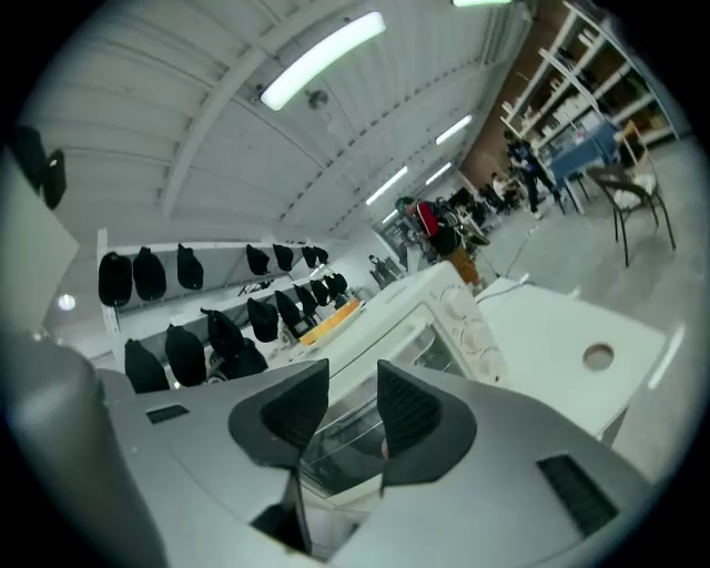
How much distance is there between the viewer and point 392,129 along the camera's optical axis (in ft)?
7.050

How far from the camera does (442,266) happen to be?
231mm

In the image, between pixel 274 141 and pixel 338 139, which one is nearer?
pixel 274 141

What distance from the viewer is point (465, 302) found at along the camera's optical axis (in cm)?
22.0

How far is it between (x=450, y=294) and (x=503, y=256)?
3.224m

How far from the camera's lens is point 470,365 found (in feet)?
0.722

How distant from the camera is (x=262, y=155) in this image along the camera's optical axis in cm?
151.5

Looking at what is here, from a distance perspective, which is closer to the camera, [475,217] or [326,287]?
[326,287]

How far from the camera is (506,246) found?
2.471 meters

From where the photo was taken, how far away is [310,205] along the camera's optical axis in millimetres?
2745

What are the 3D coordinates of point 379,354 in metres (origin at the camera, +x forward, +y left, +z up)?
(0.210, -0.033, -0.099)

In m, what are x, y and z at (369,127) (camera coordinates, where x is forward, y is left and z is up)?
(2.076, -0.229, 2.378)

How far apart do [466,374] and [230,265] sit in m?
1.545

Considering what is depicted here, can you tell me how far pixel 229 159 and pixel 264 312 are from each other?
5.563 ft

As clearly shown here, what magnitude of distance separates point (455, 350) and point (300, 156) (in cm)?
256.8

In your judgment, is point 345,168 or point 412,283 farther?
point 345,168

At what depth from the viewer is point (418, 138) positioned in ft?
9.852
